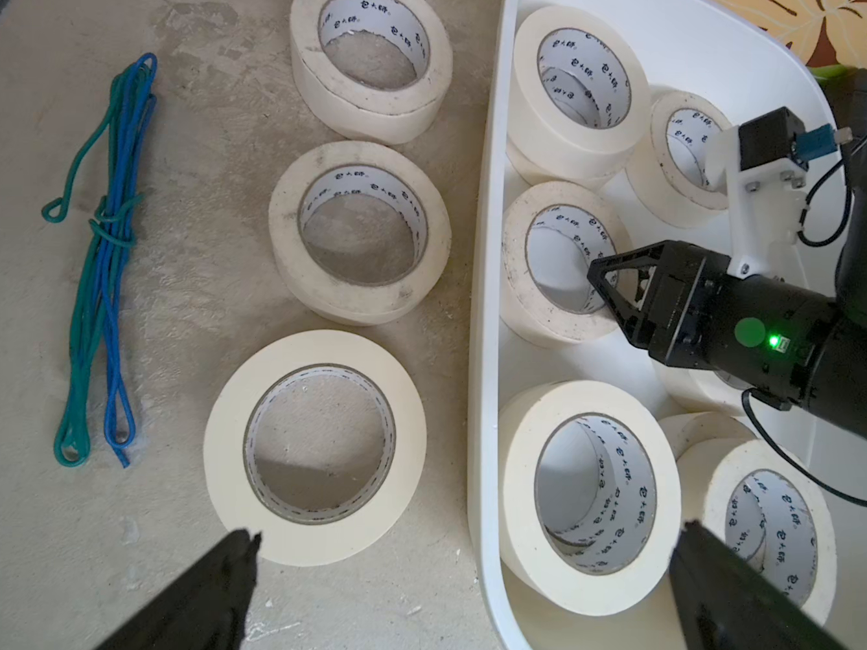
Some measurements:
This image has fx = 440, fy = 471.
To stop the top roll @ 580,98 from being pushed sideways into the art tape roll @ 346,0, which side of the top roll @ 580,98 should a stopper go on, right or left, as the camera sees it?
left

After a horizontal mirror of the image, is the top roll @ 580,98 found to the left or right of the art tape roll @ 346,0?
left

